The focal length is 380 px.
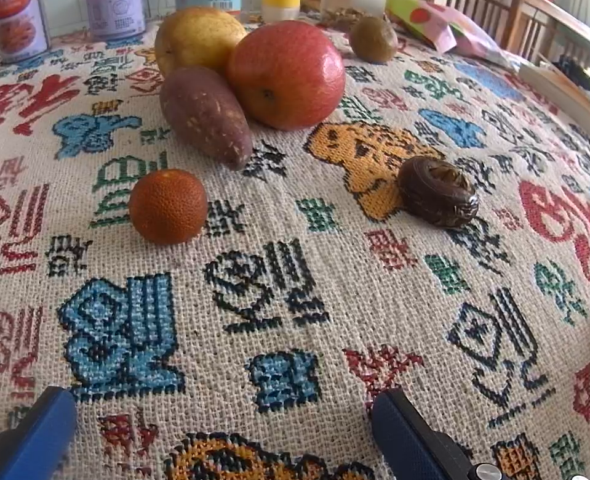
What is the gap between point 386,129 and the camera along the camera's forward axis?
0.246 meters

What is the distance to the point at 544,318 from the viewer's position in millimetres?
152

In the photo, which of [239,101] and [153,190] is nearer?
[153,190]

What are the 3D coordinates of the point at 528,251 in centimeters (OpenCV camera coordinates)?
(13.2, 0.2, 18.4)

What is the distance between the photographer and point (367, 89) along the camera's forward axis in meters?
0.291

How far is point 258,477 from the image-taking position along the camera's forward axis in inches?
3.66

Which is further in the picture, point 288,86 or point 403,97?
point 403,97

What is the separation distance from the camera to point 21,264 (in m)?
0.131

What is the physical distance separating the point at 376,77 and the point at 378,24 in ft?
0.203

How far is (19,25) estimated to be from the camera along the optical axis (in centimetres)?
28.5

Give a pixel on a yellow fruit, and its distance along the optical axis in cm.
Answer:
[199,38], 20.7 cm

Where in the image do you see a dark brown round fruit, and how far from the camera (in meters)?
[438, 192], 0.171 meters

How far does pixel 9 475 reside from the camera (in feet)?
0.170

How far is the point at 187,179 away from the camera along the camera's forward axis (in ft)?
0.463

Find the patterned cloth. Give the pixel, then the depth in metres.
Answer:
(287, 311), 0.135 metres

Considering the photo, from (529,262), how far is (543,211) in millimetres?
66

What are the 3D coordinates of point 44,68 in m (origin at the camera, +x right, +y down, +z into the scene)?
(-0.233, -0.180, 0.288)

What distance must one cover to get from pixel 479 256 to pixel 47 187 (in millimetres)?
221

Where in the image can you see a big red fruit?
(285, 74)

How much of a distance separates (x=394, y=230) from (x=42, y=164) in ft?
0.630

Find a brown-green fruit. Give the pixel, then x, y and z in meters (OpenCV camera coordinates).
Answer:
[373, 38], at (0.083, -0.193, 0.325)

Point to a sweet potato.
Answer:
(204,117)
